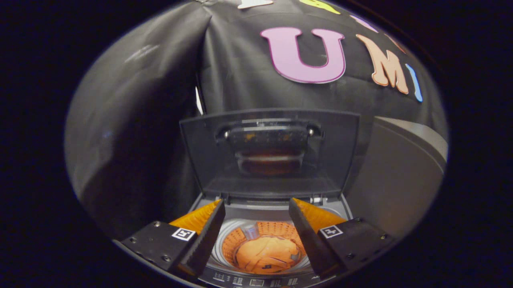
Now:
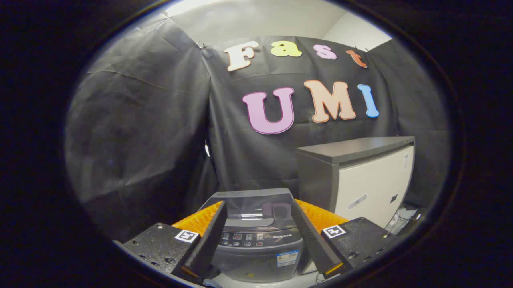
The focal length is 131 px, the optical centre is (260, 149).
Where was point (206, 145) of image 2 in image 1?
[197, 94]
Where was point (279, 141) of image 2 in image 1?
[318, 95]
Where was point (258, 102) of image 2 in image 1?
[288, 38]
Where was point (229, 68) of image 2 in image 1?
[240, 6]
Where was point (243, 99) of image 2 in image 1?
[263, 33]
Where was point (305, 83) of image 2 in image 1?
[357, 35]
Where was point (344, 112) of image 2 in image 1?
[400, 83]
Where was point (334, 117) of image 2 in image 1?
[392, 84]
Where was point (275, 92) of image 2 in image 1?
[315, 31]
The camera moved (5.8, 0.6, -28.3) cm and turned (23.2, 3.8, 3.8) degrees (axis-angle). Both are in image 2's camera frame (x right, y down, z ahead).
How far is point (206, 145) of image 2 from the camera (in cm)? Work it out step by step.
Same point in image 1: (197, 94)
Lens distortion: too large to triangulate
Estimated depth ≈ 67.5 cm
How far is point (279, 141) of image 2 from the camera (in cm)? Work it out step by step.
Same point in image 1: (318, 95)
Lens distortion: too large to triangulate
Estimated depth ≈ 72.8 cm
